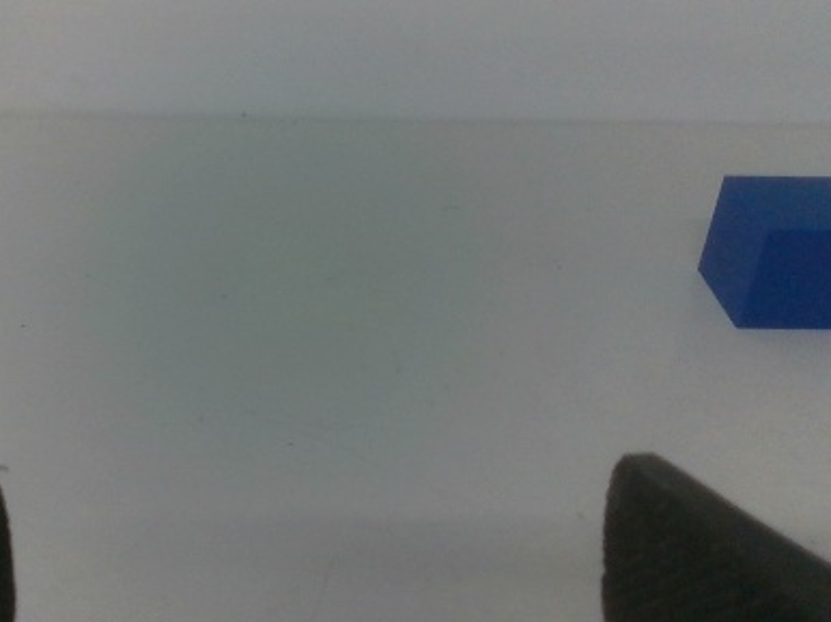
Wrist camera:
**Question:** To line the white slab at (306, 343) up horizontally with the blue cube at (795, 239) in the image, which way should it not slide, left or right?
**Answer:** left

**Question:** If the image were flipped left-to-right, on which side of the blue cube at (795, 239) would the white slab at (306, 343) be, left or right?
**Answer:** right

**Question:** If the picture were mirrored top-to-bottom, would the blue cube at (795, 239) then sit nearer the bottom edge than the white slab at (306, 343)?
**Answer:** yes

